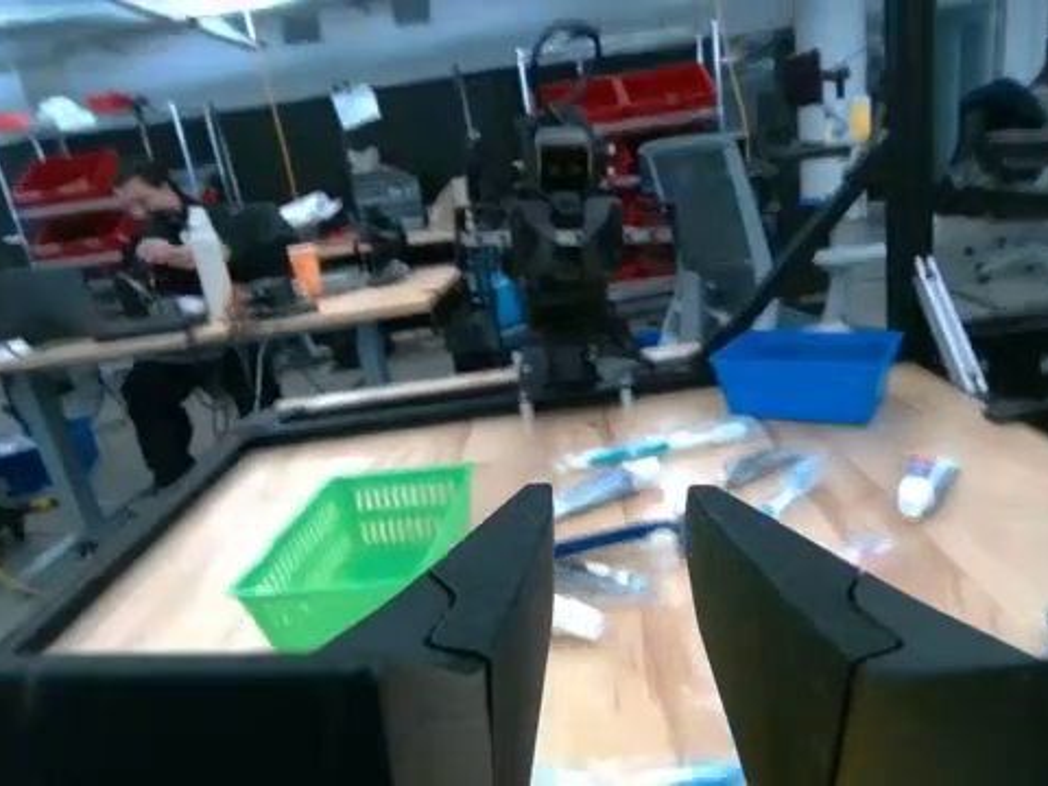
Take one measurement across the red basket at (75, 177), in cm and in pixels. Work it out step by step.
Physical size ≈ 59.6 cm
Edges: (18, 184), (116, 172)
Apparent size = √((116 − 18)² + (184 − 172)²) = 99 px
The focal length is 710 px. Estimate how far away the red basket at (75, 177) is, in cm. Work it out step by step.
Depth = focal length × physical size ÷ apparent size = 710 × 59.6 ÷ 99 = 427.4 cm
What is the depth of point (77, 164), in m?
4.352
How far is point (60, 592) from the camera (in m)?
0.497
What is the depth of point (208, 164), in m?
4.512
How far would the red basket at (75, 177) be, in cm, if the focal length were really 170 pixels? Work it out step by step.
Depth = focal length × physical size ÷ apparent size = 170 × 59.6 ÷ 99 = 102.3 cm
